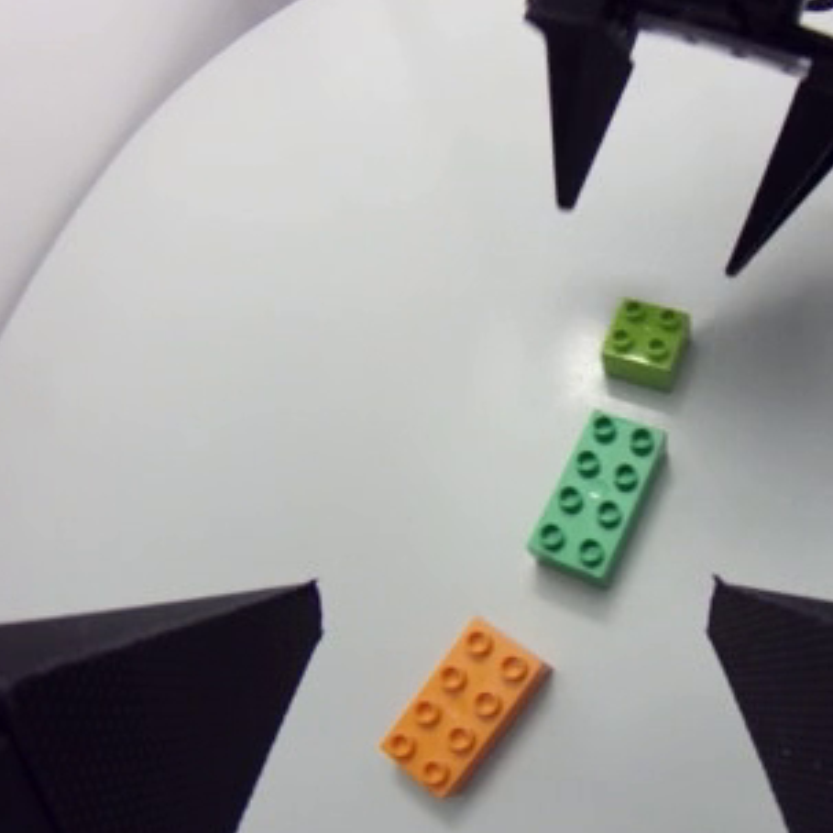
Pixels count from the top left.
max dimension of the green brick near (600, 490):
6.3 centimetres
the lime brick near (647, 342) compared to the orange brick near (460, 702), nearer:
the orange brick
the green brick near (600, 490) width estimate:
3.4 centimetres
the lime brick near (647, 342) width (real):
3.5 centimetres
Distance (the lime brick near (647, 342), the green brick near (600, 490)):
6.8 centimetres
